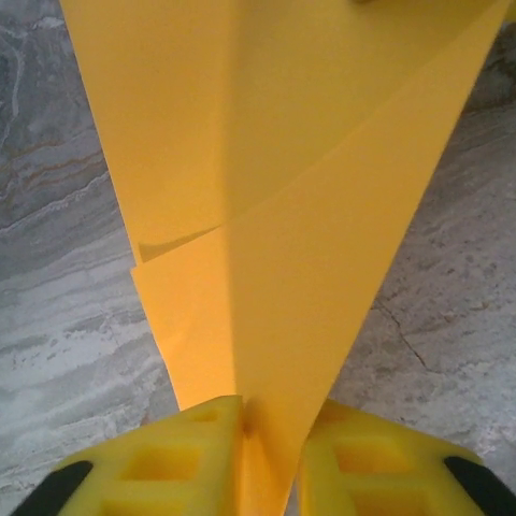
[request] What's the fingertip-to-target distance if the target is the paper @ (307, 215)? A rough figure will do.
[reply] That's about 0.05 metres.
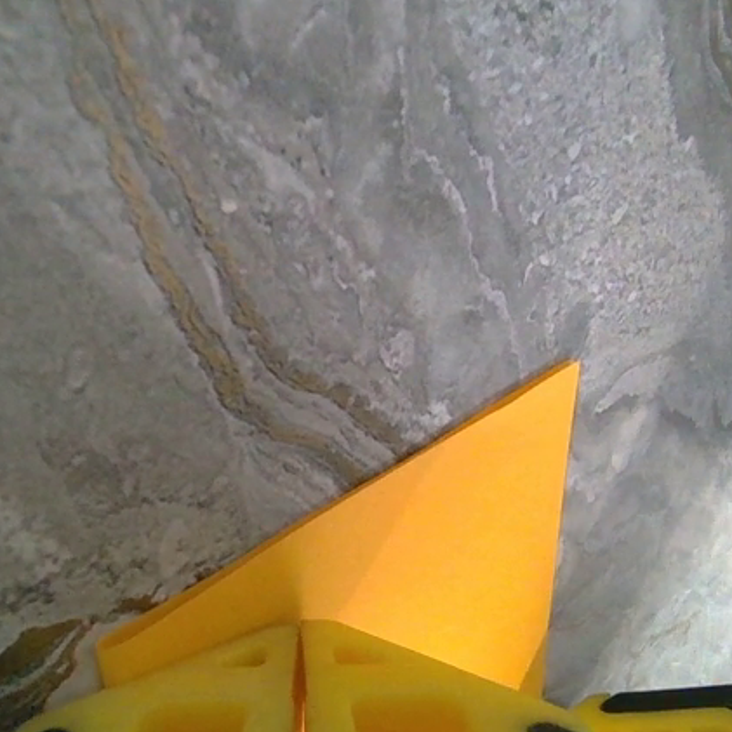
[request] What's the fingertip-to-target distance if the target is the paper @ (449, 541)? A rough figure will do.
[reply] That's about 0.03 metres.
